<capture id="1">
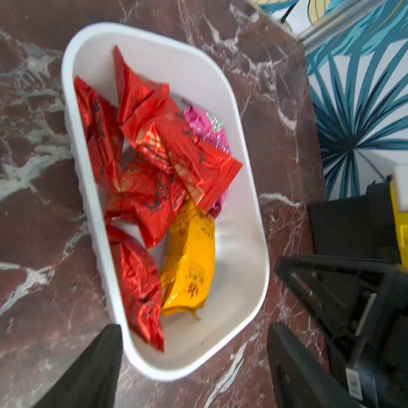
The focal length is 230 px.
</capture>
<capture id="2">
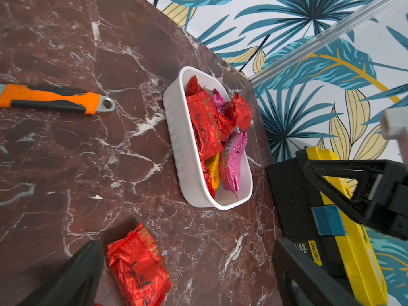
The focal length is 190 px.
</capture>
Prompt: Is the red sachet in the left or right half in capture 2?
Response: left

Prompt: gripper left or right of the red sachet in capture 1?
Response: right

